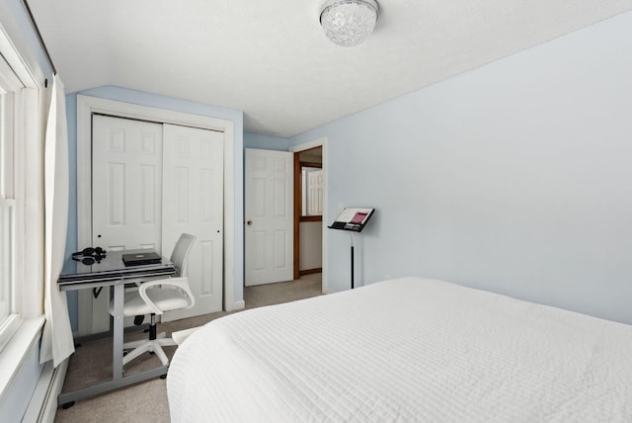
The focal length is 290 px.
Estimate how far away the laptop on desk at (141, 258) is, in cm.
227.9
